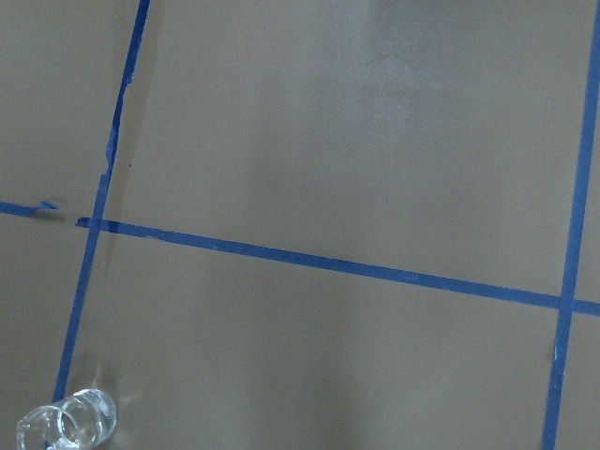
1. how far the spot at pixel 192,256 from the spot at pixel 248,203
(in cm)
6.7 cm
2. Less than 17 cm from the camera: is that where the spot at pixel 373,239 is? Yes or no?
No
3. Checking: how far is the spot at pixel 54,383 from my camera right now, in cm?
38.0 cm
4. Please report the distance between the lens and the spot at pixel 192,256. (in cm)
37.7 cm
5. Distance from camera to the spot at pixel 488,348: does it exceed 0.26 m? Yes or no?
Yes
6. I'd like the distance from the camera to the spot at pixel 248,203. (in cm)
37.7 cm
